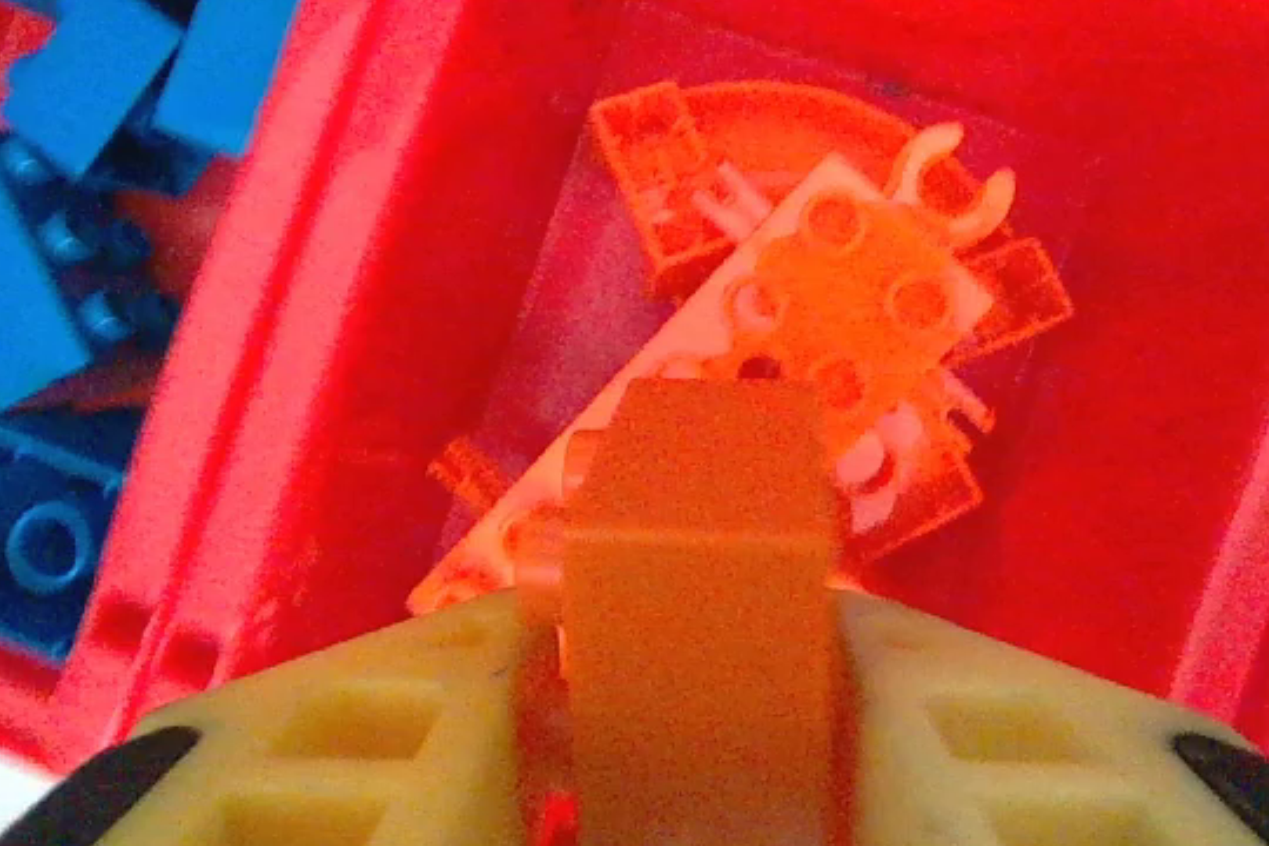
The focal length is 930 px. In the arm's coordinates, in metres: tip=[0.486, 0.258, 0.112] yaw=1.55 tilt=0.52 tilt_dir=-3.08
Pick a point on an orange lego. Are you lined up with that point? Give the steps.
Orange lego: at (701, 612)
Where the gripper would land: (685, 633)
Error right in the image ≈ 0.003 m
Error up in the image ≈ 0.009 m
Image right, in the arm's axes = (cos(yaw), sin(yaw)) = (cos(1.55), sin(1.55)) = (0.021, 1.000)
Image up, in the arm's axes = (-sin(yaw), cos(yaw)) = (-1.000, 0.021)
Move = error right × image right + error up × image up = 0.003 × (0.021, 1.000) + 0.009 × (-1.000, 0.021) = (-0.009, 0.003) m
Goal = tip + move = (0.486, 0.258) + (-0.009, 0.003) = (0.477, 0.261) m
Distance to move = √((-0.009)² + 0.003²) = 0.009 m
Lined up (within 0.02 m)? 0.009 < 0.02, so yes
